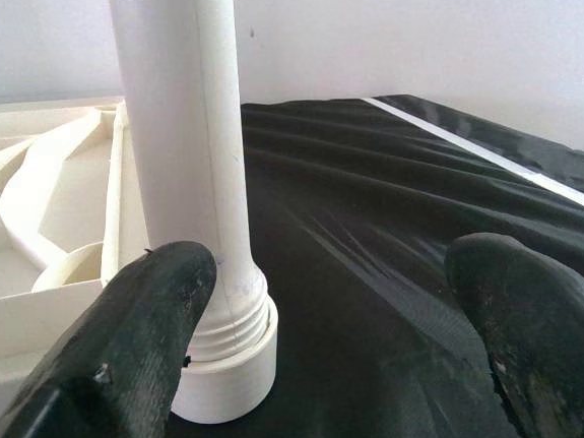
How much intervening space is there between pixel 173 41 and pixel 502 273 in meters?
0.10

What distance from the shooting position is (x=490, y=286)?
8.3cm

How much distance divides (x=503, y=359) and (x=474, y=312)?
1.4 centimetres

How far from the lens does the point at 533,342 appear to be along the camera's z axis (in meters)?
0.07

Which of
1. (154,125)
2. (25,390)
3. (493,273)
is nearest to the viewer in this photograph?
(25,390)

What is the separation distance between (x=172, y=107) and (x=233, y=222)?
0.131 feet

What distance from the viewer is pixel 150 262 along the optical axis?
0.08 metres

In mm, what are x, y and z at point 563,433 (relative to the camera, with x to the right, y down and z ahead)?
(42, 33, 62)

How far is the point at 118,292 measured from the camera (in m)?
0.07

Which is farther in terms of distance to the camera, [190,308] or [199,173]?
[199,173]

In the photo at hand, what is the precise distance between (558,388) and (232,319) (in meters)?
0.10

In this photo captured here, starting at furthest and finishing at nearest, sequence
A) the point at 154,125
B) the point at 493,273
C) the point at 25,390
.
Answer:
the point at 154,125 → the point at 493,273 → the point at 25,390

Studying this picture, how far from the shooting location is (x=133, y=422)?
62mm

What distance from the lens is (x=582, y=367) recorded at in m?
0.06

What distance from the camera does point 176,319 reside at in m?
0.08

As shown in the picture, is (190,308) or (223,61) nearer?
(190,308)

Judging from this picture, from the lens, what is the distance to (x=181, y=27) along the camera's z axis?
0.346ft

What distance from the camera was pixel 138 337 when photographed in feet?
0.21

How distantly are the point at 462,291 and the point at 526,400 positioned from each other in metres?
0.03

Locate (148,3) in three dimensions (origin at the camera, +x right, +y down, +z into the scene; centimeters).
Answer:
(-3.6, -5.4, 10.2)

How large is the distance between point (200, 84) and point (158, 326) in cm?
7.0

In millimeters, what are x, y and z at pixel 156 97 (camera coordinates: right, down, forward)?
(-37, -33, 111)

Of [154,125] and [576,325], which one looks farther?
[154,125]
